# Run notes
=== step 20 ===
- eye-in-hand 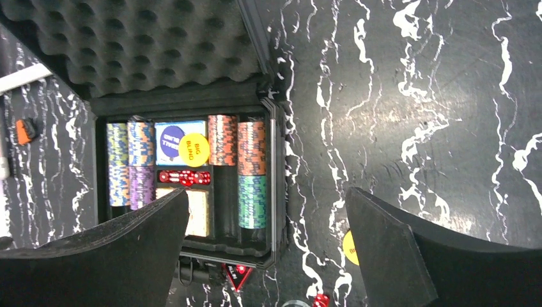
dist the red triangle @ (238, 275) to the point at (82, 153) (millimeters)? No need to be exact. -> Taking depth into account, the red triangle @ (238, 275) and the point at (82, 153) are 387 millimeters apart.
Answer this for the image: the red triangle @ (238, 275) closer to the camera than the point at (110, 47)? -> no
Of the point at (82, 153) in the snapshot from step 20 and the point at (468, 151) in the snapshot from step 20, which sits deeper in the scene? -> Seen from the camera, of the point at (82, 153) in the snapshot from step 20 and the point at (468, 151) in the snapshot from step 20 the further one is the point at (82, 153) in the snapshot from step 20.
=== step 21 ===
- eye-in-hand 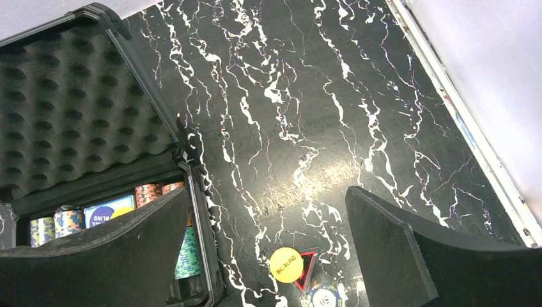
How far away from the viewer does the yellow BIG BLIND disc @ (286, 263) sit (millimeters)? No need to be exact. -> Measured from the camera, the yellow BIG BLIND disc @ (286, 263) is 395 millimeters away.
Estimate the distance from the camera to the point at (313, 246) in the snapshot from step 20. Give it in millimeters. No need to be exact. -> From the lens, the point at (313, 246) in the snapshot from step 20 is about 374 millimeters away.
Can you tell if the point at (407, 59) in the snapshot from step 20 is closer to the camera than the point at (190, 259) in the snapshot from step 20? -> yes
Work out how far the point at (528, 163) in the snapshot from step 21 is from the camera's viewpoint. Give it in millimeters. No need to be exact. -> The range from the camera to the point at (528, 163) in the snapshot from step 21 is 363 millimeters.
